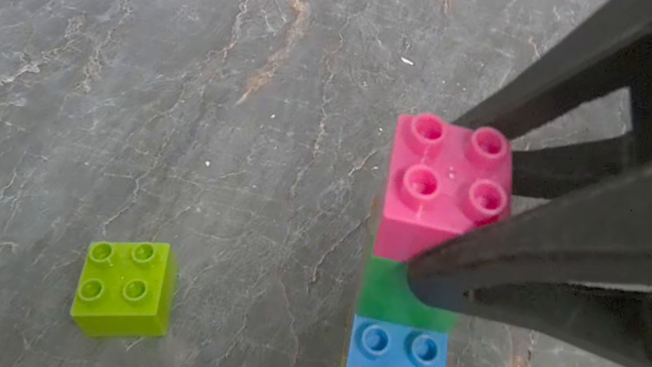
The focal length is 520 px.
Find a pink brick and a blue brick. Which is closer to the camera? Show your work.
Pink brick: at (449, 183), depth ≈ 13.0 cm
Blue brick: at (397, 355), depth ≈ 16.4 cm
Depths: 13.0 < 16.4
Closer: pink brick
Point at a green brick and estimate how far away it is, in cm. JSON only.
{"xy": [126, 282], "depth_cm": 20.3}
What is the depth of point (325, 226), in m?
0.259
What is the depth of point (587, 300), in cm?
13.2
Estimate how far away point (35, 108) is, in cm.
27.4
